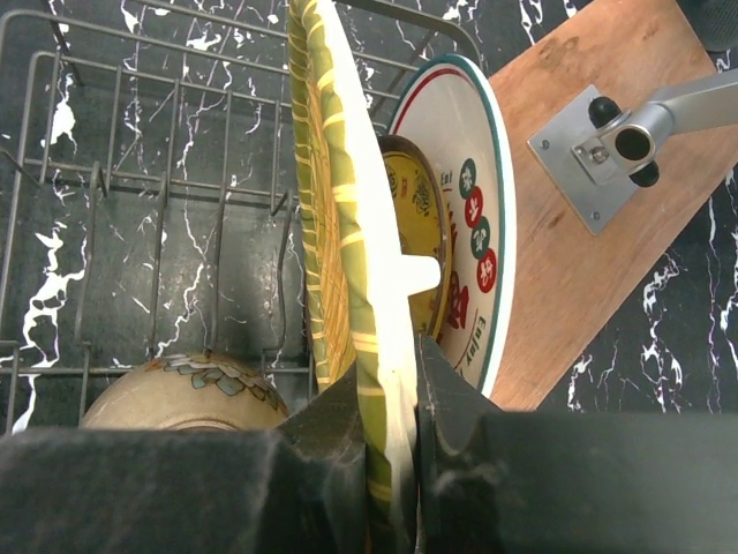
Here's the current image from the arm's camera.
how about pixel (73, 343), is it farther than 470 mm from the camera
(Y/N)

N

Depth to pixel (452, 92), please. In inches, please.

~8.8 in

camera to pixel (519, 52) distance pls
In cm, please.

~43.2 cm

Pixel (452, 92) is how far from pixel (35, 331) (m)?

~0.257 m

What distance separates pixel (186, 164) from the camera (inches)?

~12.9 in

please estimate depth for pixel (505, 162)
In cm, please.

~15.8 cm

